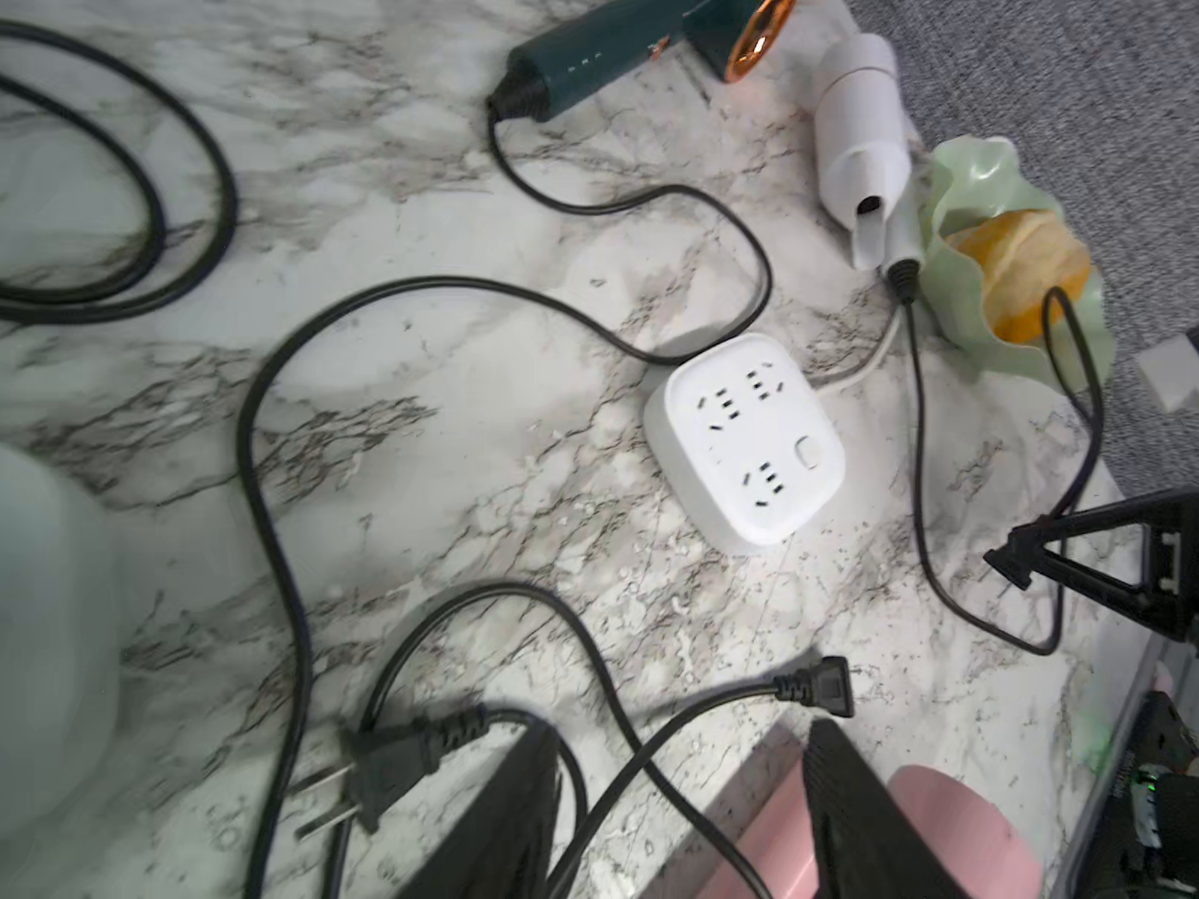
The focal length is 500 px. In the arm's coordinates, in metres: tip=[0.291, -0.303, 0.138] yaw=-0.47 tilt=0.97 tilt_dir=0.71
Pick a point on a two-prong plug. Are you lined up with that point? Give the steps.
Two-prong plug: pixel (391, 757)
Where the gripper would land if it went straight down: (521, 712)
Error right in the picture ≈ -0.043 m
Error up in the picture ≈ -0.010 m
Picture right, in the arm's axes = (cos(yaw), sin(yaw)) = (cos(-0.47), sin(-0.47)) = (0.892, -0.453)
Picture up, in the arm's axes = (-sin(yaw), cos(yaw)) = (0.453, 0.892)
Move = error right × picture right + error up × picture up = -0.043 × (0.892, -0.453) + (-0.010) × (0.453, 0.892) = (-0.043, 0.011) m
Goal = tip + move = (0.291, -0.303) + (-0.043, 0.011) = (0.248, -0.292) m
Distance to move = √((-0.043)² + 0.011²) = 0.044 m
Lined up (within 0.02 m)? 0.044 ≥ 0.02, so no
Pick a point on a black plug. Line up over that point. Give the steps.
Black plug: pixel (816, 685)
Where the gripper would land if it went straight down: (521, 712)
Error right in the picture ≈ 0.139 m
Error up in the picture ≈ 0.009 m
Picture right, in the arm's axes = (cos(yaw), sin(yaw)) = (cos(-0.47), sin(-0.47)) = (0.892, -0.453)
Picture up, in the arm's axes = (-sin(yaw), cos(yaw)) = (0.453, 0.892)
Move = error right × picture right + error up × picture up = 0.139 × (0.892, -0.453) + 0.009 × (0.453, 0.892) = (0.128, -0.055) m
Goal = tip + move = (0.291, -0.303) + (0.128, -0.055) = (0.419, -0.358) m
Distance to move = √(0.128² + (-0.055)²) = 0.139 m
Lined up before moving (within 0.02 m)? 0.139 ≥ 0.02, so no
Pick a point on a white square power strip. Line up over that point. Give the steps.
White square power strip: pixel (741, 435)
Where the gripper would land if it went straight down: (521, 712)
Error right in the picture ≈ 0.087 m
Error up in the picture ≈ 0.116 m
Picture right, in the arm's axes = (cos(yaw), sin(yaw)) = (cos(-0.47), sin(-0.47)) = (0.892, -0.453)
Picture up, in the arm's axes = (-sin(yaw), cos(yaw)) = (0.453, 0.892)
Move = error right × picture right + error up × picture up = 0.087 × (0.892, -0.453) + 0.116 × (0.453, 0.892) = (0.130, 0.064) m
Goal = tip + move = (0.291, -0.303) + (0.130, 0.064) = (0.421, -0.239) m
Distance to move = √(0.130² + 0.064²) = 0.145 m
Lined up before moving (within 0.02 m)? 0.145 ≥ 0.02, so no
